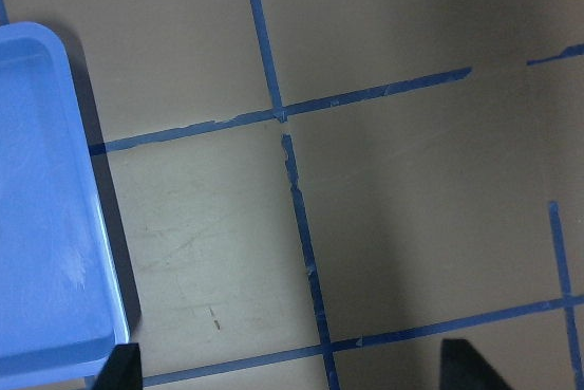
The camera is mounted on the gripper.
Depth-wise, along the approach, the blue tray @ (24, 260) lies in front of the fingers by 314 mm.
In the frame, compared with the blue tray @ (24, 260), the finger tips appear lower.
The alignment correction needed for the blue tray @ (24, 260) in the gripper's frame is 235 mm left and 62 mm down.
